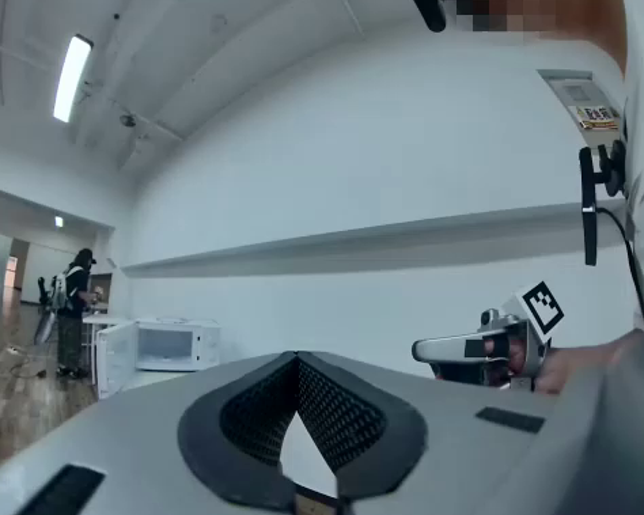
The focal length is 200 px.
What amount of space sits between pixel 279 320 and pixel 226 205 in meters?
0.849

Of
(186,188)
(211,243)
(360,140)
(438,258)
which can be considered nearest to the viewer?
(438,258)

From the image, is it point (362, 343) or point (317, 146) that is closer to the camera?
point (362, 343)

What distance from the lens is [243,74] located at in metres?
1.435

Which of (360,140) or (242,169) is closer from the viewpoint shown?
(360,140)

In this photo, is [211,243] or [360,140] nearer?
[360,140]

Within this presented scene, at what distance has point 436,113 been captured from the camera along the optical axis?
31.74 inches

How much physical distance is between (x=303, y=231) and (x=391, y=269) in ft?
1.464

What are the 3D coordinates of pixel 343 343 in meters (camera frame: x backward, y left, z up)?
(-0.937, -0.105, -0.405)

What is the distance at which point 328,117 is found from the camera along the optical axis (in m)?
1.070

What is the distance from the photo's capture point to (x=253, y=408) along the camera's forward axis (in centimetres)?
6.8

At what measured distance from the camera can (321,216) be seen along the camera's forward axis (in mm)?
959

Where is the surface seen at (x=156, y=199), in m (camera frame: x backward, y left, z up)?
(-2.005, 2.031, 0.732)

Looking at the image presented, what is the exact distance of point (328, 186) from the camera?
38.43 inches

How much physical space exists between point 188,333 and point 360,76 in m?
1.928

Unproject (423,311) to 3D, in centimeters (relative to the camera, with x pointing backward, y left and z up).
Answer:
(-82.0, -42.7, -22.7)

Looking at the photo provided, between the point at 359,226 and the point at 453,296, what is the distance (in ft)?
1.607

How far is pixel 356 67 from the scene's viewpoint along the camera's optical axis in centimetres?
105.8

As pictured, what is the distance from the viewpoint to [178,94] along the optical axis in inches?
58.27

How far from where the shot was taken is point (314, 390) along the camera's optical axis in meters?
0.086

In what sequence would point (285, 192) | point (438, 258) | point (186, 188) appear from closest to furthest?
point (438, 258) → point (285, 192) → point (186, 188)

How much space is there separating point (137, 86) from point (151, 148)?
97.0cm

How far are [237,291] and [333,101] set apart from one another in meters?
1.379
